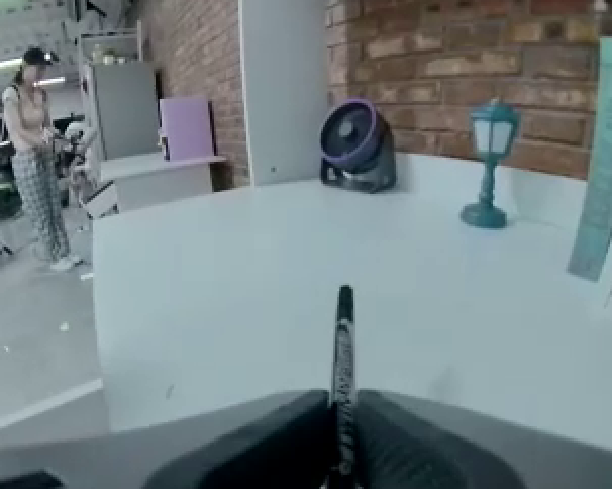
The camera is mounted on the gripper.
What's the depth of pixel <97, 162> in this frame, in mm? It's 2357 mm away.
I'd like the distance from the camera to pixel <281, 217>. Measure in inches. That's 19.9 in.
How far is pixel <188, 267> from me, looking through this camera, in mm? 353 mm, roughly.
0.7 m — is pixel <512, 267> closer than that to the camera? yes
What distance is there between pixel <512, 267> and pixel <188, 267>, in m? 0.369 m
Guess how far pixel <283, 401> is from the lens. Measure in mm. Estimated at 98 mm.
